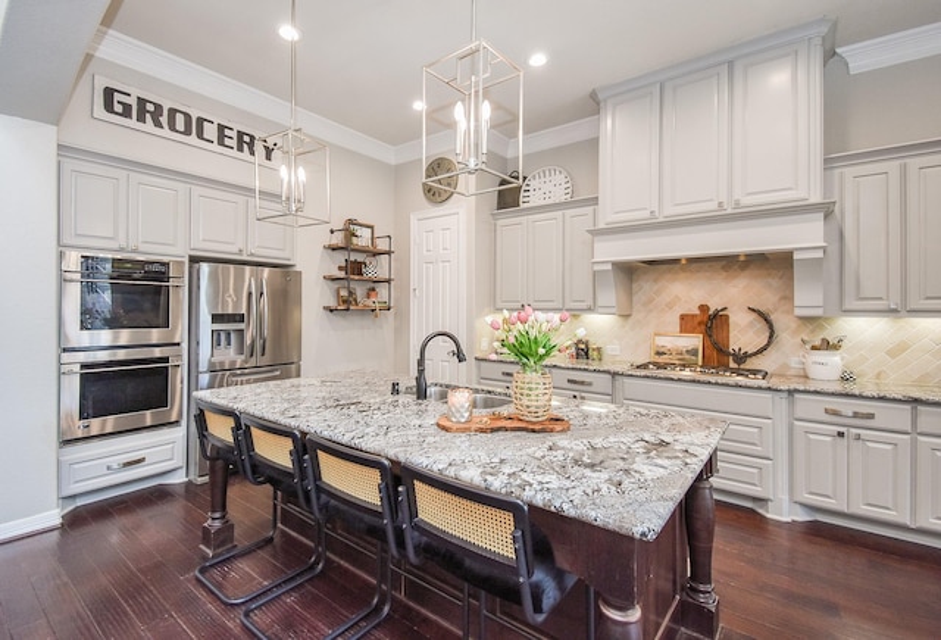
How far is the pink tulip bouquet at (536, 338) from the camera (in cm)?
174.4
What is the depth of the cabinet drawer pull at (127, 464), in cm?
310.8
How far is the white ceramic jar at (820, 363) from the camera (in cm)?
298.8
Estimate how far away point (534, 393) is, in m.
1.75
